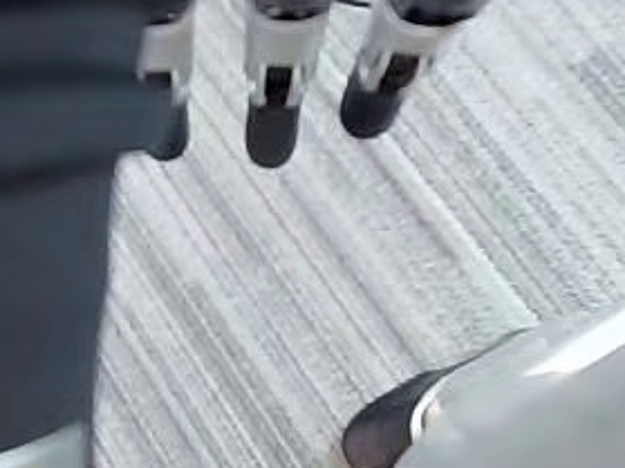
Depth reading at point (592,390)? 23.3 cm
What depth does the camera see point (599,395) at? 22.8 cm
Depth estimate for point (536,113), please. 64.2 cm
